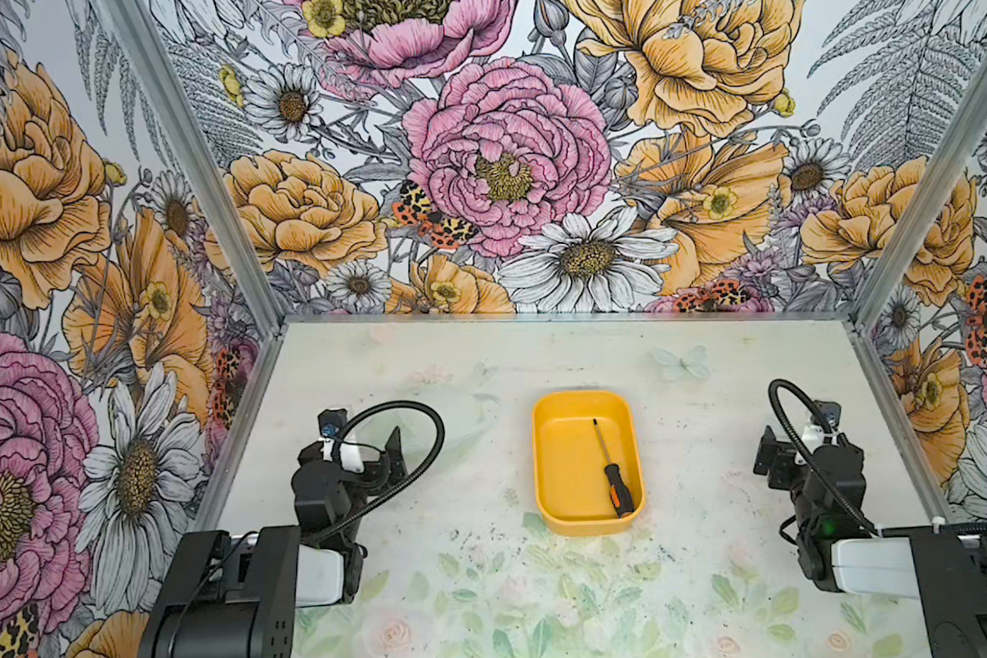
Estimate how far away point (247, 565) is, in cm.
53.4
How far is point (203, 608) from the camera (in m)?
0.474
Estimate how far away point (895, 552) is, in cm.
59.5
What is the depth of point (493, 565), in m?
0.917
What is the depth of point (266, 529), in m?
0.524
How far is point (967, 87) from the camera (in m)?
0.929
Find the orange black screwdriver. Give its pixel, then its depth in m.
(623, 506), 0.949 m
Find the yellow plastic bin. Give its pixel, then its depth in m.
(572, 489), 0.984 m
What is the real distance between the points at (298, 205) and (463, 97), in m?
0.356
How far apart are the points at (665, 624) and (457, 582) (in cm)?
30.0
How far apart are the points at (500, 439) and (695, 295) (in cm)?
50.9
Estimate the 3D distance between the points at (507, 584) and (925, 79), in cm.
96.6
